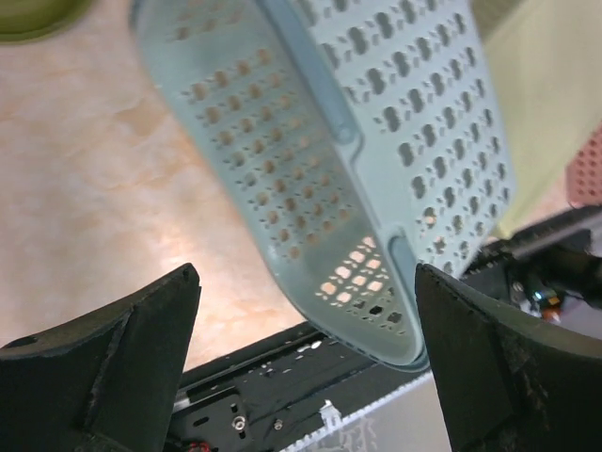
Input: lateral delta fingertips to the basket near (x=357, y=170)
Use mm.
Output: 23 to the right
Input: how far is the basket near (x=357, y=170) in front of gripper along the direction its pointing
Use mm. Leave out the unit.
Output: 51
